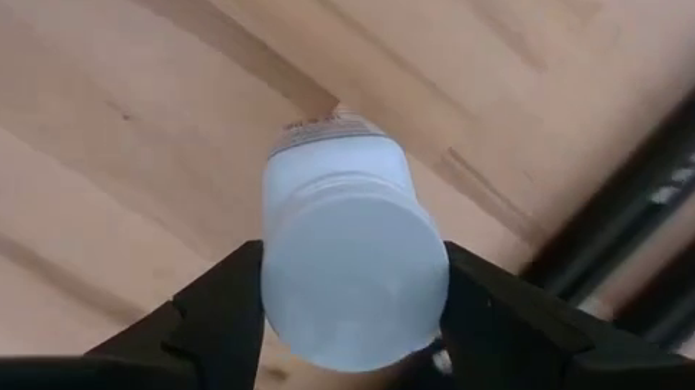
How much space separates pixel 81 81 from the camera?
180 millimetres

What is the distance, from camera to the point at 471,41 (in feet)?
0.63

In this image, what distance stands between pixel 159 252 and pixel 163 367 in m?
0.17

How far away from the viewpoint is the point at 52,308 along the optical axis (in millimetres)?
210

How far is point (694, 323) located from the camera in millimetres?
224

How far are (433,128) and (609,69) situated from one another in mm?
77

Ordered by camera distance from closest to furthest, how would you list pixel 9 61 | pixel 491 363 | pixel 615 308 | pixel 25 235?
pixel 491 363 < pixel 9 61 < pixel 25 235 < pixel 615 308

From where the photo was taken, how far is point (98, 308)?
212 mm

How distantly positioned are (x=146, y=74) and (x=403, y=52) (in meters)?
0.10

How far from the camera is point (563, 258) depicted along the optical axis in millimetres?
217

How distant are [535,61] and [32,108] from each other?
0.685ft

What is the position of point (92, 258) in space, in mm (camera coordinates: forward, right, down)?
(204, -115, 29)

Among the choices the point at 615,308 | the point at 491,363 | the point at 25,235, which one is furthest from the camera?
the point at 615,308

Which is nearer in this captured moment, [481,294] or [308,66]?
[481,294]

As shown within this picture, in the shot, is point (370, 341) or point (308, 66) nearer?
point (370, 341)

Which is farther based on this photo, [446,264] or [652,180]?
[652,180]

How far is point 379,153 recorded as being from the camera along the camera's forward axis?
0.366 feet

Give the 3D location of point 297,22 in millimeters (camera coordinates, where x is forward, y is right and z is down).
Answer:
(182, -20, -68)

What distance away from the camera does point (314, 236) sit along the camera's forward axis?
90mm

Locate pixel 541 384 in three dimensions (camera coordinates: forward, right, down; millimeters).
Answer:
(68, 27, 26)

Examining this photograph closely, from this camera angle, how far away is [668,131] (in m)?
0.21

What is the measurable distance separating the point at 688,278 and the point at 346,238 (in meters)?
0.20

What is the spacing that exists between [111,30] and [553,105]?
7.26 inches
